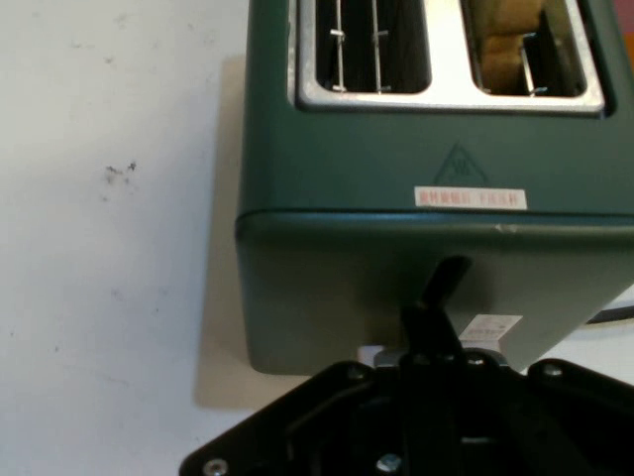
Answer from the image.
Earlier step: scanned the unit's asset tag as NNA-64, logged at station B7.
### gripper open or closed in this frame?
The gripper looks closed.

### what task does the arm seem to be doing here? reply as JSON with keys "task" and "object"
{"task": "operate the lever", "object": "toaster"}

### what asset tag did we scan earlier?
The asset tag scanned earlier was NNA-64.

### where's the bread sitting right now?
The bread is in the right-hand slot of the green toaster.

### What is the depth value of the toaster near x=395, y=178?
~0.165 m

